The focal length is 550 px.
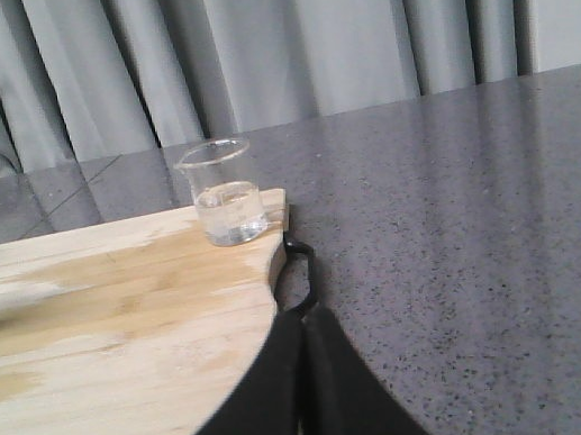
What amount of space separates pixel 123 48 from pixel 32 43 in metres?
0.118

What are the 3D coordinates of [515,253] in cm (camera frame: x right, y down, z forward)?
(12.9, 2.1, 31.3)

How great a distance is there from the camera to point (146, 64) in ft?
2.393

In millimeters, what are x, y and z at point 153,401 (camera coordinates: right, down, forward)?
(-57, 77, 237)

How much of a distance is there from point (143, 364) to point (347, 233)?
0.174 m

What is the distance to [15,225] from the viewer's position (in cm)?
58.5

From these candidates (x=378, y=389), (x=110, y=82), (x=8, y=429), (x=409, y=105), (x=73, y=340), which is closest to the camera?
(x=378, y=389)

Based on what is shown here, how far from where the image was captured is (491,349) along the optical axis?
0.245 metres

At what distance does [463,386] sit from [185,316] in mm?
146

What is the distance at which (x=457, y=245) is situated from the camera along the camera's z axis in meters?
0.337

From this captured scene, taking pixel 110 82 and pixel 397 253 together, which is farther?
pixel 110 82

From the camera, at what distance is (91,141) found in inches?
30.66

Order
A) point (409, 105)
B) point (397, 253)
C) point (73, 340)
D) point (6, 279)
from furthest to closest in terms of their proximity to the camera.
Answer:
point (409, 105)
point (6, 279)
point (397, 253)
point (73, 340)

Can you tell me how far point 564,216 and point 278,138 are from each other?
1.298 feet

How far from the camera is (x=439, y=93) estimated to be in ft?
2.287

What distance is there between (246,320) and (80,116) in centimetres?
58.5

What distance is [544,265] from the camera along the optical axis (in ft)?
0.967

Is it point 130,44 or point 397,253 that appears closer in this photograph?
point 397,253

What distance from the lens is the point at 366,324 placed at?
11.18 inches

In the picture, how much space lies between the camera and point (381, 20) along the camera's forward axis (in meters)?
0.677

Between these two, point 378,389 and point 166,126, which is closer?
point 378,389

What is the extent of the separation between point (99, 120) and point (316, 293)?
56.1cm

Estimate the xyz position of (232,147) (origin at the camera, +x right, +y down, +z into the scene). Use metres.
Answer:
(-0.040, -0.048, 0.379)
